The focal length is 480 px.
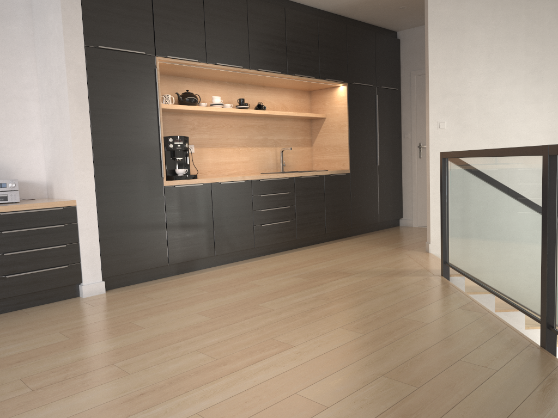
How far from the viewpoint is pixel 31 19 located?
3912 mm

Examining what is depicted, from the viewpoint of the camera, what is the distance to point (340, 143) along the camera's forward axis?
601 cm

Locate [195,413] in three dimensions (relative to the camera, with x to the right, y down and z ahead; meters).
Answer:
(-0.33, 0.80, 1.90)

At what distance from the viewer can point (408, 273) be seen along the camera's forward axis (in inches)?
159

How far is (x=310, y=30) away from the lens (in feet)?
17.6

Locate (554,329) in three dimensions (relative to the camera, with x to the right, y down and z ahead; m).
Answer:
(1.32, 0.58, 2.32)

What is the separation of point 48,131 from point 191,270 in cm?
169

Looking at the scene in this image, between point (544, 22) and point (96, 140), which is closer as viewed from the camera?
point (96, 140)

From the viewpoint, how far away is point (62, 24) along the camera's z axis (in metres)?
3.51

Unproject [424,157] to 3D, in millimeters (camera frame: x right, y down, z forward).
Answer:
(1975, -705, 6547)

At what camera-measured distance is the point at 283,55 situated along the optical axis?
16.7ft

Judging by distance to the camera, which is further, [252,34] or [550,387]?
[252,34]

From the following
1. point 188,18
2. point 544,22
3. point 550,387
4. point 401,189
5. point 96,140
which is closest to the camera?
point 550,387

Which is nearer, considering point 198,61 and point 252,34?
point 198,61

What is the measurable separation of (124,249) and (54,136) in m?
1.05

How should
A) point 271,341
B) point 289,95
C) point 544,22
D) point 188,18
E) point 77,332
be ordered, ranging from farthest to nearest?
point 289,95, point 544,22, point 188,18, point 77,332, point 271,341

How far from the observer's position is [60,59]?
142 inches

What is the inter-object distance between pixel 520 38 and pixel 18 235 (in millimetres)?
4709

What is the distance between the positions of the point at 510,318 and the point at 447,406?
2.46m

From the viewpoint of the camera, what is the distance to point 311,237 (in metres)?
5.59

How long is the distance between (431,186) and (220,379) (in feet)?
10.9

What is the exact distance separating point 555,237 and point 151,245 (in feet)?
9.82

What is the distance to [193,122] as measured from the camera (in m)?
5.04
